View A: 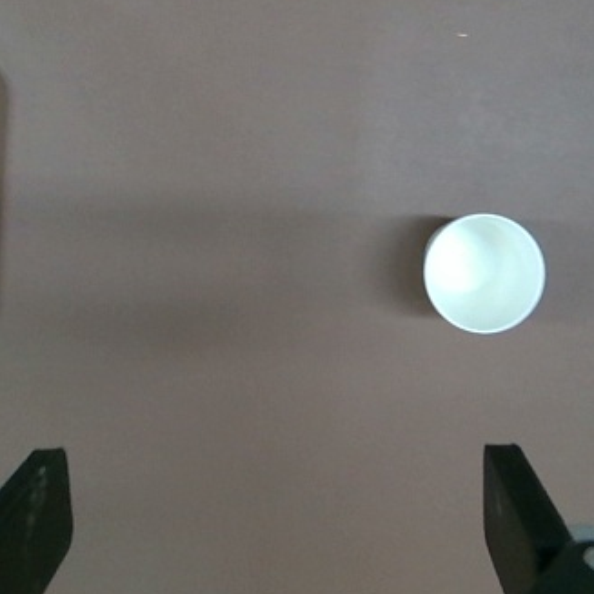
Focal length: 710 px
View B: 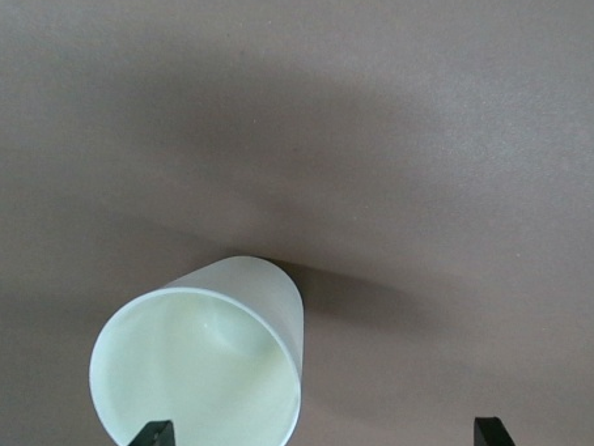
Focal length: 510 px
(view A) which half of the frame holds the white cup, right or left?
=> Right
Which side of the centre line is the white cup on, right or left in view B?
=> Left
